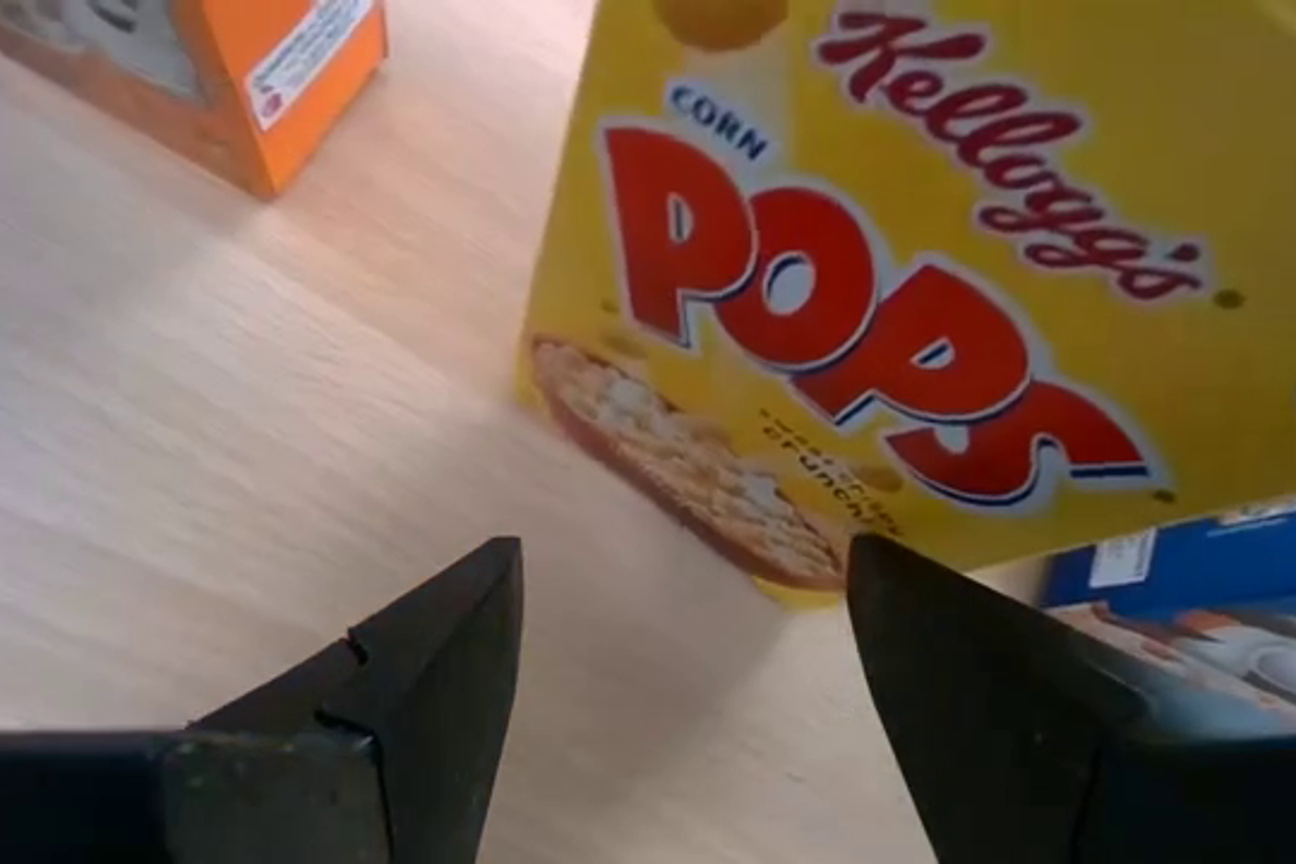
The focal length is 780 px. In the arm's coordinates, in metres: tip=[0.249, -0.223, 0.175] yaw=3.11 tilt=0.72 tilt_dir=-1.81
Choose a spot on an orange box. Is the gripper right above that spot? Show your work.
Orange box: at (231, 75)
Going straight down, the gripper lands at: (638, 602)
Offset right in the image ≈ -0.073 m
Offset up in the image ≈ 0.075 m
Image right, in the arm's axes = (cos(yaw), sin(yaw)) = (cos(3.11), sin(3.11)) = (-1.000, 0.032)
Image up, in the arm's axes = (-sin(yaw), cos(yaw)) = (-0.032, -1.000)
Move = offset right × image right + offset up × image up = -0.073 × (-1.000, 0.032) + 0.075 × (-0.032, -1.000) = (0.071, -0.077) m
Target = tip + move = (0.249, -0.223) + (0.071, -0.077) = (0.320, -0.300) m
Distance to move = √(0.071² + (-0.077)²) = 0.105 m
Lined up (within 0.02 m)? 0.105 ≥ 0.02, so no
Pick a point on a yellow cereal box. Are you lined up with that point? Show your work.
Yellow cereal box: at (951, 310)
Going straight down, the gripper lands at: (638, 602)
Offset right in the image ≈ 0.012 m
Offset up in the image ≈ 0.015 m
Image right, in the arm's axes = (cos(yaw), sin(yaw)) = (cos(3.11), sin(3.11)) = (-1.000, 0.032)
Image up, in the arm's axes = (-sin(yaw), cos(yaw)) = (-0.032, -1.000)
Move = offset right × image right + offset up × image up = 0.012 × (-1.000, 0.032) + 0.015 × (-0.032, -1.000) = (-0.012, -0.015) m
Target = tip + move = (0.249, -0.223) + (-0.012, -0.015) = (0.237, -0.238) m
Distance to move = √((-0.012)² + (-0.015)²) = 0.019 m
Lined up (within 0.02 m)? 0.019 < 0.02, so yes
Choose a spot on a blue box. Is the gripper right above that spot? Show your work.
Blue box: at (1227, 598)
Going straight down, the gripper lands at: (638, 602)
Offset right in the image ≈ 0.083 m
Offset up in the image ≈ -0.002 m
Image right, in the arm's axes = (cos(yaw), sin(yaw)) = (cos(3.11), sin(3.11)) = (-1.000, 0.032)
Image up, in the arm's axes = (-sin(yaw), cos(yaw)) = (-0.032, -1.000)
Move = offset right × image right + offset up × image up = 0.083 × (-1.000, 0.032) + (-0.002) × (-0.032, -1.000) = (-0.083, 0.005) m
Target = tip + move = (0.249, -0.223) + (-0.083, 0.005) = (0.166, -0.218) m
Distance to move = √((-0.083)² + 0.005²) = 0.083 m
Lined up (within 0.02 m)? 0.083 ≥ 0.02, so no
